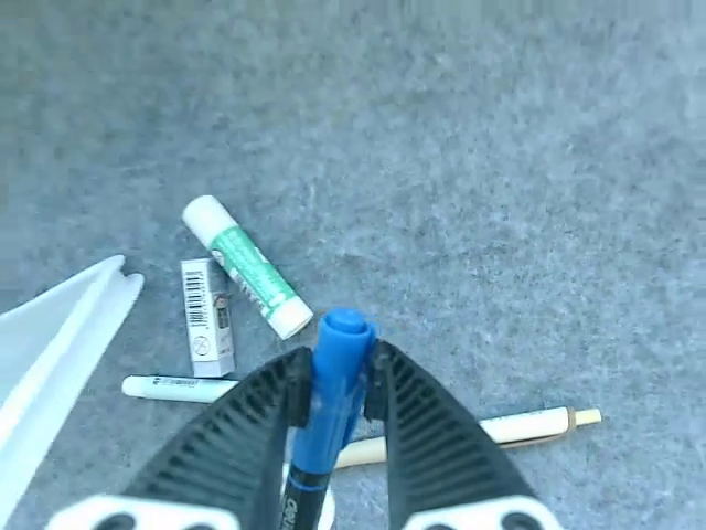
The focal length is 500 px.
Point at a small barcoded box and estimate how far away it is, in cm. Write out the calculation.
Position in the image: (206, 316)
Endpoints: (201, 259), (215, 377)
Size in pixels = √((215 - 201)² + (377 - 259)²) = 119 px
Actual size ≈ 6.0 cm
Depth = focal length · actual size / size in pixels = 500 · 6.0 / 119 = 25.2 cm
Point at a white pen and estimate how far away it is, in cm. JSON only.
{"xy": [175, 388], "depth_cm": 26.8}
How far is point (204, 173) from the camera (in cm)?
26.7
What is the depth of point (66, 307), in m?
0.28
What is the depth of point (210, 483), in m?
0.08
